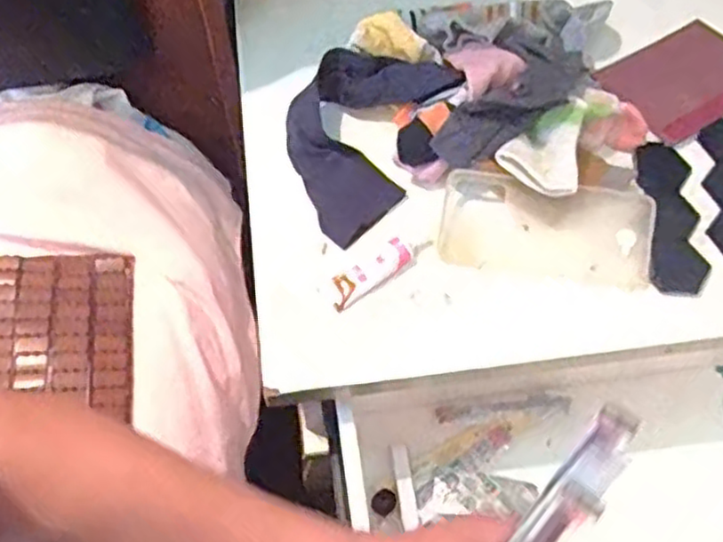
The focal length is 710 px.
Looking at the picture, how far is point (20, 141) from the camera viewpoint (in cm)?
66.2

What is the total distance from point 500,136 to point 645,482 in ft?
1.151

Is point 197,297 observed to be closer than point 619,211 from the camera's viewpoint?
No

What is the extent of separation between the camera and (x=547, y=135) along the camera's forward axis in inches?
23.21

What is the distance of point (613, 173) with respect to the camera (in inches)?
23.84

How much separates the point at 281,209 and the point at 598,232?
264mm

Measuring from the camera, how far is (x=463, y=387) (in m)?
0.719

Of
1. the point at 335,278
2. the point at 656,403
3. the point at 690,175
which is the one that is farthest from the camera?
the point at 656,403

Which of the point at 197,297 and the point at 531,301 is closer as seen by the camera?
the point at 531,301

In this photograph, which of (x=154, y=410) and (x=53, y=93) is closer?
(x=154, y=410)

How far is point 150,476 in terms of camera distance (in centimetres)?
39.0

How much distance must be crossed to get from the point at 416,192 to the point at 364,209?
49mm

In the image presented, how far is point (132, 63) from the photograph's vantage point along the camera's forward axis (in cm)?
73.1

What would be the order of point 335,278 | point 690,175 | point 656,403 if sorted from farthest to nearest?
point 656,403 → point 690,175 → point 335,278

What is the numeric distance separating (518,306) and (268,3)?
42.4 cm

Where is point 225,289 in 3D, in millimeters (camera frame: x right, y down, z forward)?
(-142, 19, 740)

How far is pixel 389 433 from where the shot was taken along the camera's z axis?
688mm

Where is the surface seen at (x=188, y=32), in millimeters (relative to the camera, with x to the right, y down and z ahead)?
(-179, -247, 732)

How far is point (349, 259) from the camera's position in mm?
587

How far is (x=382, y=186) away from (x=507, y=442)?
279 mm

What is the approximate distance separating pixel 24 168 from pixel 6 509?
39.5 cm

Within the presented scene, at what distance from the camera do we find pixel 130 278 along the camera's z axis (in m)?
0.663

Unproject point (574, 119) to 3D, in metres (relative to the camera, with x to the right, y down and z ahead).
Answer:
(0.172, -0.123, 0.582)
